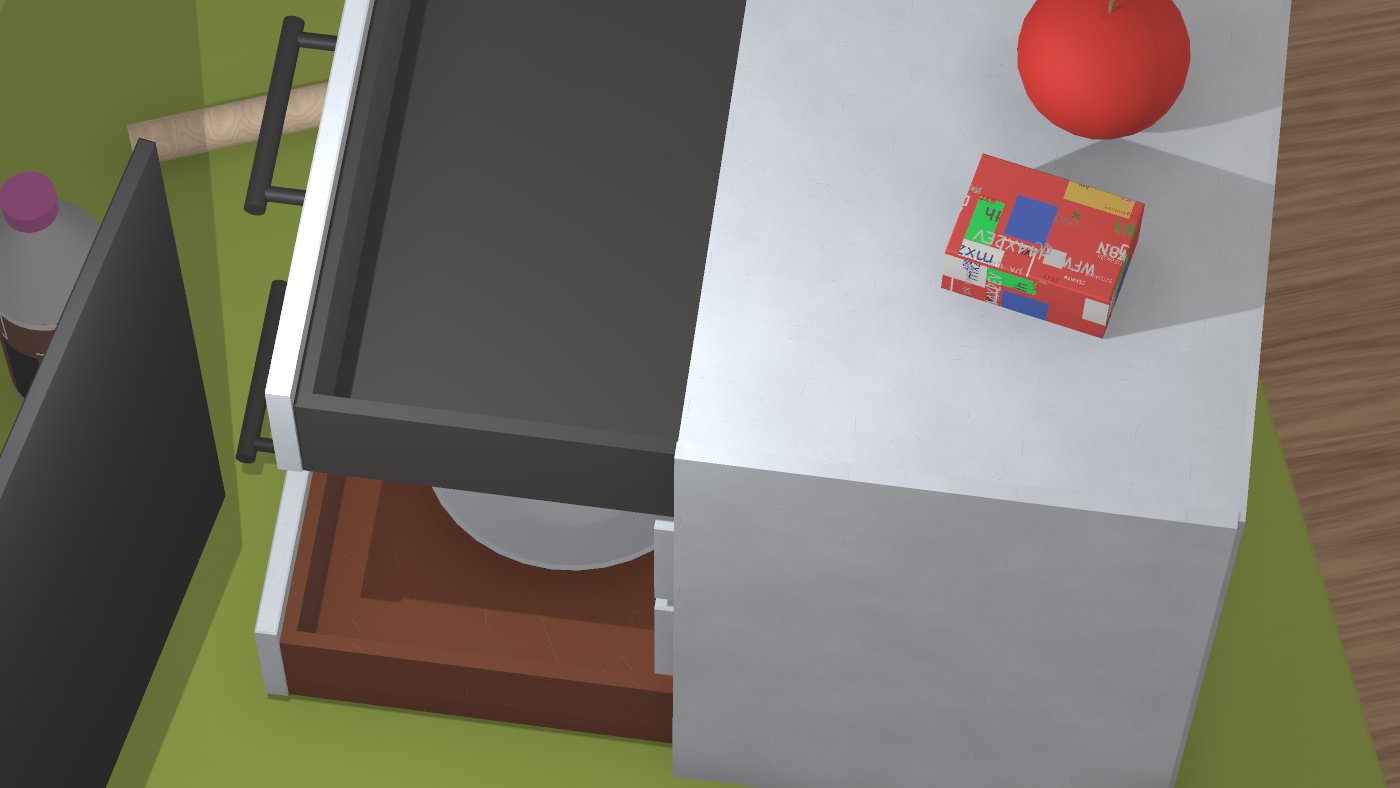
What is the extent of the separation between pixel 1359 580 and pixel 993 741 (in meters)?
0.88

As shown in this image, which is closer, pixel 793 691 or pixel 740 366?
pixel 740 366

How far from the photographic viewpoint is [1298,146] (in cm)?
328.6

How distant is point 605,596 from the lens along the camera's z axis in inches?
95.97

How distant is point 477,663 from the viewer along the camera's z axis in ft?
7.70

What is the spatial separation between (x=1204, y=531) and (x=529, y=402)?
1.133 feet

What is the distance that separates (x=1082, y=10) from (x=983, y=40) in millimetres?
90

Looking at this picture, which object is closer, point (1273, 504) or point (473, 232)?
point (473, 232)

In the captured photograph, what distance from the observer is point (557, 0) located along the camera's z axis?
7.490ft

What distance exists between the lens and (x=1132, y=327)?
2094 mm

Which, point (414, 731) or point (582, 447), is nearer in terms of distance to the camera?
point (582, 447)

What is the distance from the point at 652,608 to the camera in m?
2.44

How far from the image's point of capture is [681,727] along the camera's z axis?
2.34 m

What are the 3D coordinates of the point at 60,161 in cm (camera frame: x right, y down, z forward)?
(-37.1, -13.5, 257.6)

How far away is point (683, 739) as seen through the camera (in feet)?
7.72

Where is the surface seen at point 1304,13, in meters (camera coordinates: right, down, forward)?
(0.455, -0.286, 3.339)

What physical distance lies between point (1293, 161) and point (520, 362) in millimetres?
1224
